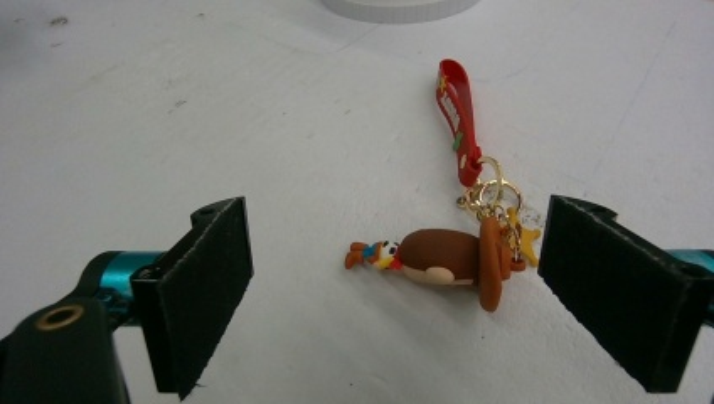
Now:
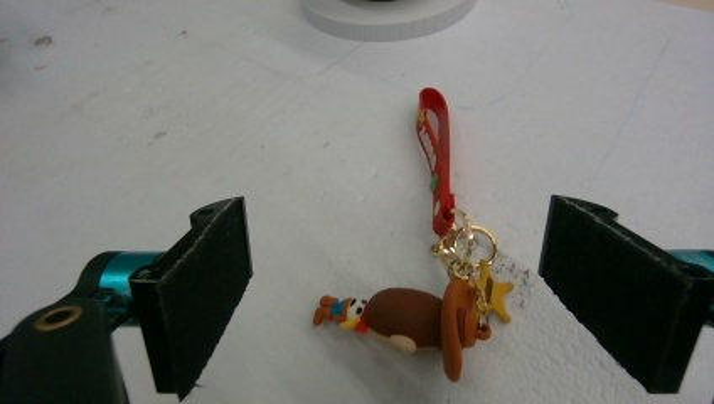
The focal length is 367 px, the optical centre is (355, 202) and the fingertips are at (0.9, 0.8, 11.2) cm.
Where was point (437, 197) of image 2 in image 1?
[463, 152]
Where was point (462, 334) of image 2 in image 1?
[500, 264]
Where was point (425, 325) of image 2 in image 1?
[462, 258]
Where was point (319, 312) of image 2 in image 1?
[350, 256]
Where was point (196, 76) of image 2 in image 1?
[215, 52]
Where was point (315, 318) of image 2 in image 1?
[347, 262]
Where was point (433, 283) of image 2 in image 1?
[463, 228]
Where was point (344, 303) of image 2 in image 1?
[376, 246]
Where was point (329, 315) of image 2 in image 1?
[361, 258]
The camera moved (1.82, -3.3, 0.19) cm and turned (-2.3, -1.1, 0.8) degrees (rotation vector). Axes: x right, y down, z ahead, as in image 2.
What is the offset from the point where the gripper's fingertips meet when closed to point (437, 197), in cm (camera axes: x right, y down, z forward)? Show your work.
In image 1: (463, 152)
Lens distortion: small
Corrected for the turn = (463, 152) rotated by (2.3, 1.1, -0.8) degrees = (471, 135)
Disparity in y = 135 - 197 = -62 px
Pixels from centre = 135 - 202 = -67 px
Depth = (focal length * move down - pixels from centre * move ahead) / disparity = (367 * (-3.3) - (-67) * 0.19) / (-62) = (-1211.1 - (-12.73)) / (-62) = -1198.37 / (-62) = 19.3 cm
Right of the camera = (x - centre x) * depth / focal length = (437 - 355) * 19.3 / 367 = 4.3 cm
Down from the camera = (y - centre y) * depth / focal length = (197 - 202) * 19.3 / 367 = -0.3 cm
From the fingertips = (right, down, depth) - fingertips = (4.3, -0.3, 19.3) - (0.9, 0.8, 11.2) = (3.4, -1.1, 8.1) cm
Is that point where the fingertips would close? no
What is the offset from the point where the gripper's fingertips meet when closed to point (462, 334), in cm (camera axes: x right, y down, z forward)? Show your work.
In image 1: (500, 264)
Lens distortion: small
Corrected for the turn = (500, 264) rotated by (2.3, 1.1, -0.8) degrees = (508, 247)
Disparity in y = 247 - 334 = -87 px
Pixels from centre = 247 - 202 = 45 px
Depth = (focal length * move down - pixels from centre * move ahead) / disparity = (367 * (-3.3) - 45 * 0.19) / (-87) = (-1211.1 - 8.55) / (-87) = -1219.65 / (-87) = 14.0 cm
Right of the camera = (x - centre x) * depth / focal length = (462 - 355) * 14.0 / 367 = 4.1 cm
Down from the camera = (y - centre y) * depth / focal length = (334 - 202) * 14.0 / 367 = 5.0 cm
From the fingertips = (right, down, depth) - fingertips = (4.1, 5.0, 14.0) - (0.9, 0.8, 11.2) = (3.2, 4.2, 2.8) cm
Is that point where the fingertips would close? no
